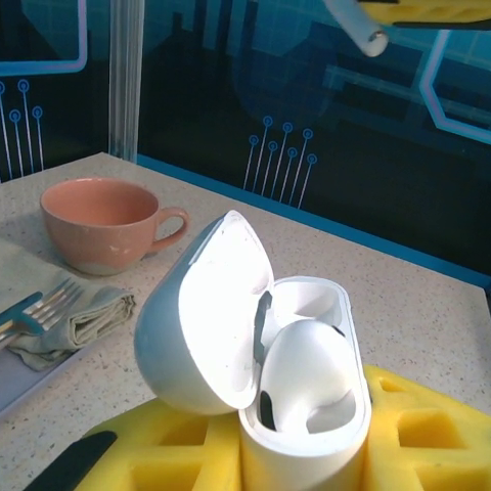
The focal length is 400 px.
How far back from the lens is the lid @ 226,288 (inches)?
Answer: Approximately 2.9 inches
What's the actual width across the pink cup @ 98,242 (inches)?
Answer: Approximately 4.5 inches
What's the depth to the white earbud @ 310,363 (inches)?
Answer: Approximately 2.4 inches
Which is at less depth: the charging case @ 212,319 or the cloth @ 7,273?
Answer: The charging case
